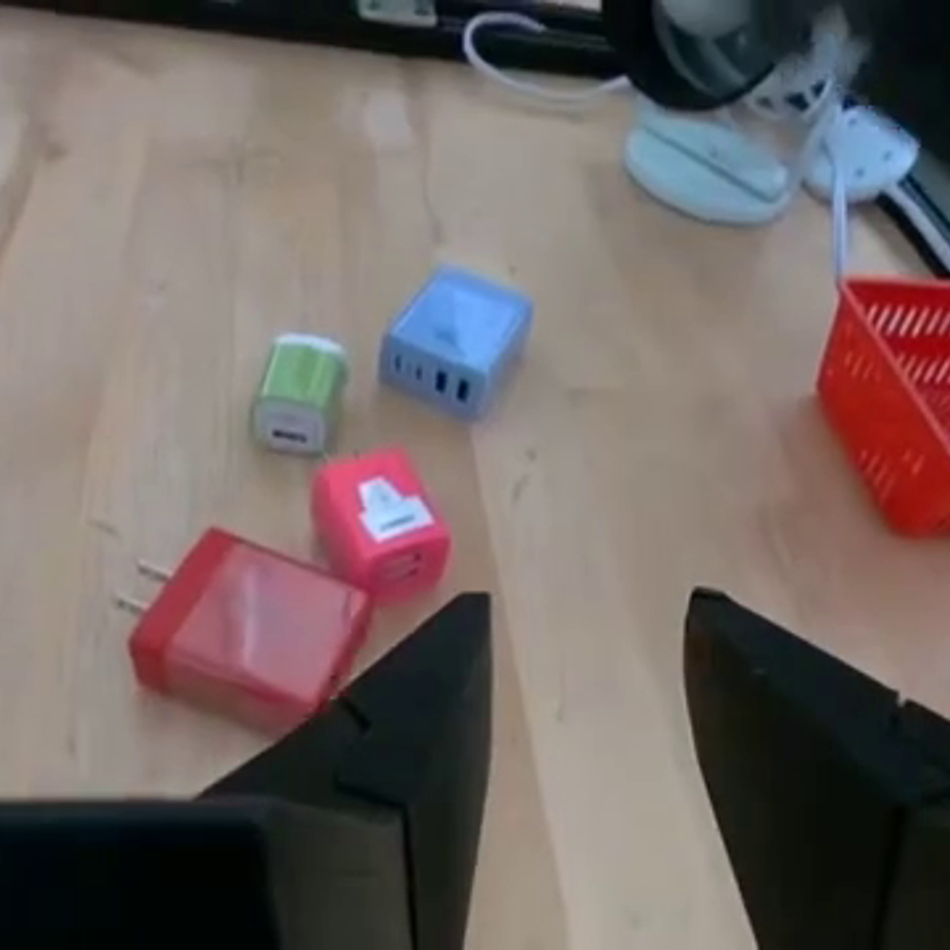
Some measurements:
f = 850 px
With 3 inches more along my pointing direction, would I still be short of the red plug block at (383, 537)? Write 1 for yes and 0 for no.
1
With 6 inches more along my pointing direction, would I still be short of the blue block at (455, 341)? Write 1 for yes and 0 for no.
1
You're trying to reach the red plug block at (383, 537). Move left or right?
Left
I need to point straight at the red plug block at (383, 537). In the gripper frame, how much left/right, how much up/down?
Left: 1.9 inches, down: 2.0 inches
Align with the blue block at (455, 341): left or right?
Left
